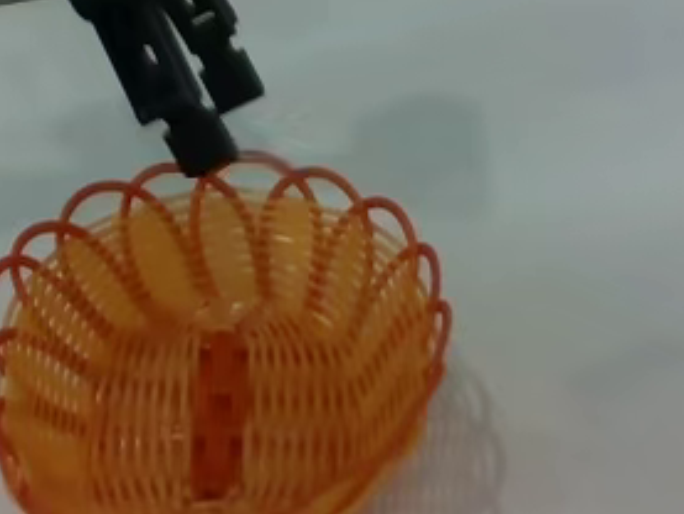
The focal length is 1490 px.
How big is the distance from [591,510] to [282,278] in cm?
13.7

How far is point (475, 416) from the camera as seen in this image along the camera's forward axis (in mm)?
483

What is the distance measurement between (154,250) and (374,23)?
26.6 cm

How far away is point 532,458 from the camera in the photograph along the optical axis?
0.47 metres

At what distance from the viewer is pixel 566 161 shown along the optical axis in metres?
0.62

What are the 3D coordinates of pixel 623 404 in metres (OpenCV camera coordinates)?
(0.090, 0.047, 0.489)

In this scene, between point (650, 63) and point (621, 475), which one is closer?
point (621, 475)

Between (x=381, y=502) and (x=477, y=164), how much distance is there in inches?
8.25

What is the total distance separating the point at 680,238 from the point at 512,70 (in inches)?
6.11

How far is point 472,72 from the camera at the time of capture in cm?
69.5

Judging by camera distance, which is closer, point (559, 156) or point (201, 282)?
point (201, 282)

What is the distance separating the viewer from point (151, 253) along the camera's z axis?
1.698 ft

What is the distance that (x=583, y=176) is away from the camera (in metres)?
0.61

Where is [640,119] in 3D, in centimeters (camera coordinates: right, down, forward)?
(12.8, -5.9, 65.2)

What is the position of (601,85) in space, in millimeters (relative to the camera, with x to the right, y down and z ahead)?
(116, -77, 680)

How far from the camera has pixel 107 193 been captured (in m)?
0.60

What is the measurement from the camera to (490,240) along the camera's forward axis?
0.57 m

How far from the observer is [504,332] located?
52.2 cm

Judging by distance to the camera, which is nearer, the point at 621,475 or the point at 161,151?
the point at 621,475

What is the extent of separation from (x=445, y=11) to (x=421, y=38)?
3.7cm

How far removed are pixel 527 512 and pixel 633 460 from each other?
4.1 cm
